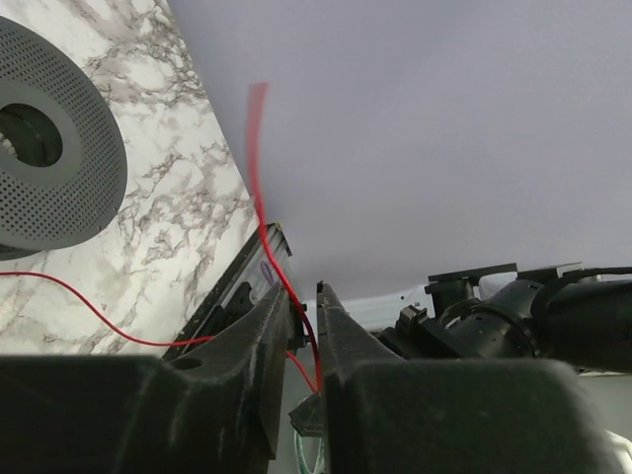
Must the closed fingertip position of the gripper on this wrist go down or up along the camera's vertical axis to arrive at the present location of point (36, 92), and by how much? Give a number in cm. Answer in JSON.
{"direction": "up", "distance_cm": 15.1}

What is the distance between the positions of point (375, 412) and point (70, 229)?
0.390 meters

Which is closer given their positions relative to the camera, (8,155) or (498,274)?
(8,155)

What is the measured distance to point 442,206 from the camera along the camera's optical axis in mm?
785

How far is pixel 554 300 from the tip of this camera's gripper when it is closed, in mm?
199

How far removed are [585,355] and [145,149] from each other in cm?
55.2

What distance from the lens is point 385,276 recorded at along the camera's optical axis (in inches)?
35.33

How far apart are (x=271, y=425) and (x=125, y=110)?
0.546 metres

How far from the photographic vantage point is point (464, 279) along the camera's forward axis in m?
0.551

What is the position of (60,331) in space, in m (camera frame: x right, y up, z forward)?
(-0.263, -0.091, 0.390)

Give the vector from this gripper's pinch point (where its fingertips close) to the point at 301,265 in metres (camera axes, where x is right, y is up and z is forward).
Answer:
(-0.034, -0.037, 0.780)

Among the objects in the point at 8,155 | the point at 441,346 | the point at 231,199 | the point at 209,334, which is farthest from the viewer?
the point at 231,199

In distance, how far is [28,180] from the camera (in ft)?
1.044

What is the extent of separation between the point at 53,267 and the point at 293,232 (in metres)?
0.543

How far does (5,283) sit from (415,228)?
0.686 m

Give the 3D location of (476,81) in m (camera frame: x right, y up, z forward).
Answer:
(0.270, 0.274, 0.656)

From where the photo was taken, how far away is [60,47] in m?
0.445

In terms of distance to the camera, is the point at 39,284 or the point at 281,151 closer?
the point at 39,284

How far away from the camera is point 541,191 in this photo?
72.9cm

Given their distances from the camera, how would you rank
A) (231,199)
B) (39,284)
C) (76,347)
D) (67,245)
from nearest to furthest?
(67,245) < (39,284) < (76,347) < (231,199)

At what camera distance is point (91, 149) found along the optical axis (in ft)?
1.251

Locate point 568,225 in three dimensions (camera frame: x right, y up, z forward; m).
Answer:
(0.490, 0.032, 0.752)

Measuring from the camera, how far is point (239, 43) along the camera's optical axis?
27.76 inches

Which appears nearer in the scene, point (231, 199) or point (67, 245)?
point (67, 245)

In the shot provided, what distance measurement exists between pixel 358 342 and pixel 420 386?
2.20 inches

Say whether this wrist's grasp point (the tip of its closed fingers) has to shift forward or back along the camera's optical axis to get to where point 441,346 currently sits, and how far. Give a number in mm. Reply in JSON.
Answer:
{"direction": "forward", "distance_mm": 91}

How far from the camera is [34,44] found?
1.125 feet
